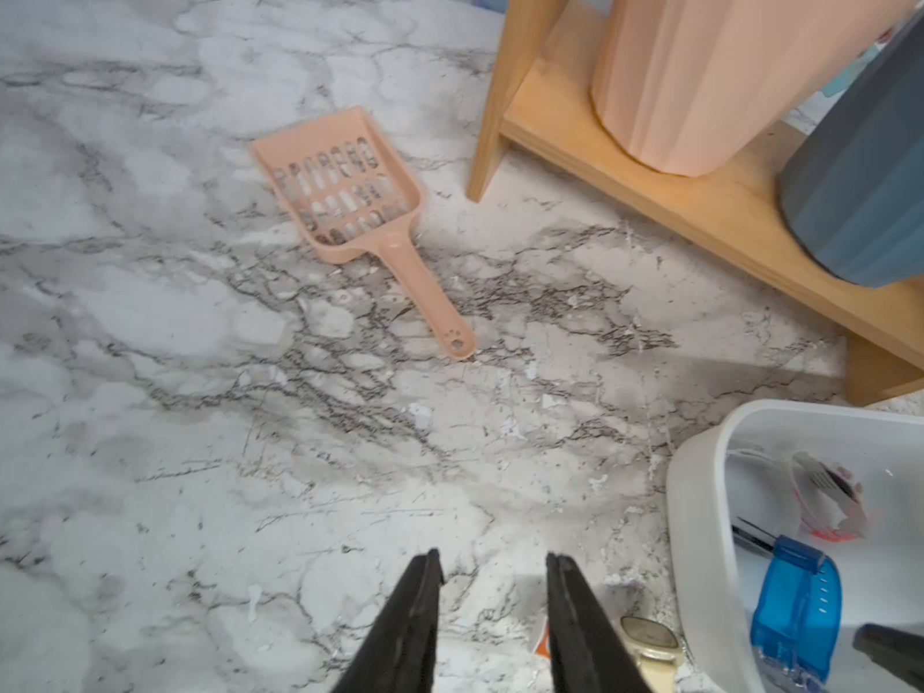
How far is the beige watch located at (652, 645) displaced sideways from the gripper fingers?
Right: 8.4 cm
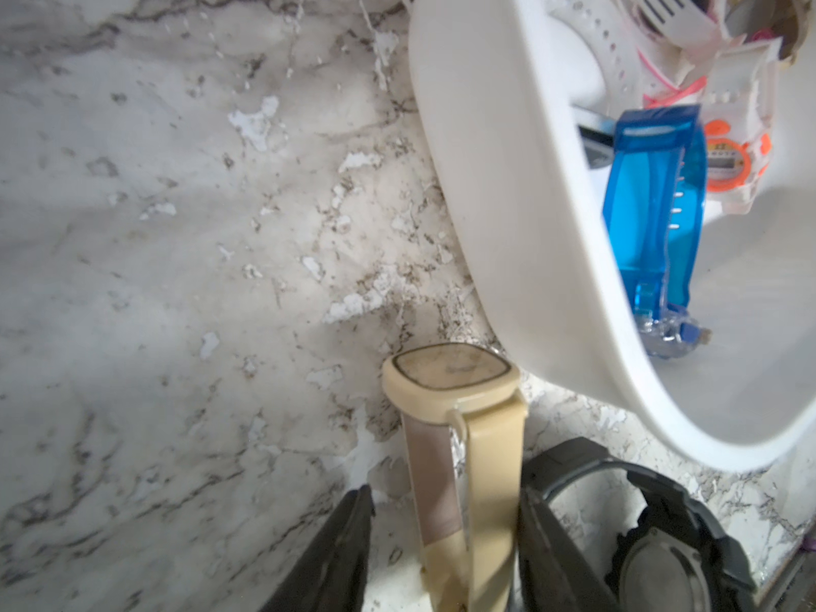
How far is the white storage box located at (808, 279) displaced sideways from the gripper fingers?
Right: 15.8 cm
